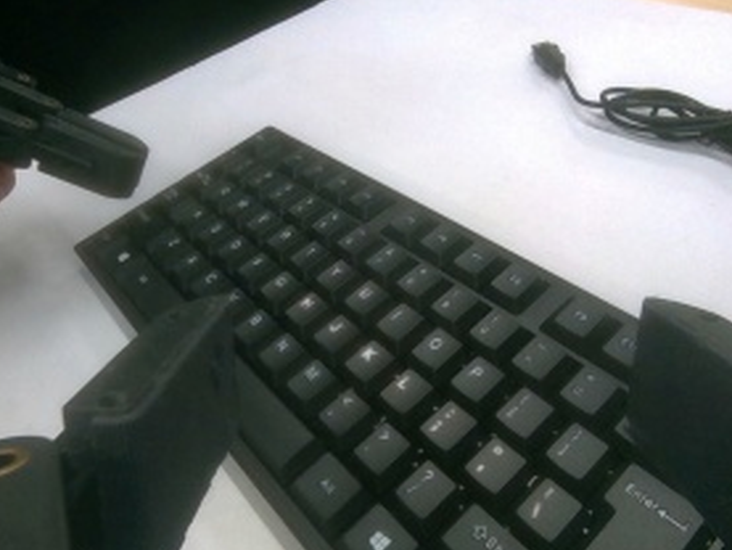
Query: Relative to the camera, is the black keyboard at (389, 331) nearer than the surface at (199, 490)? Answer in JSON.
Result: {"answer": false}
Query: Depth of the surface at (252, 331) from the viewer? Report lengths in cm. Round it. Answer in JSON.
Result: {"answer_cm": 22}
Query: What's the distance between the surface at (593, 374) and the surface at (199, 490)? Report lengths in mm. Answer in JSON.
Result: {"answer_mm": 134}
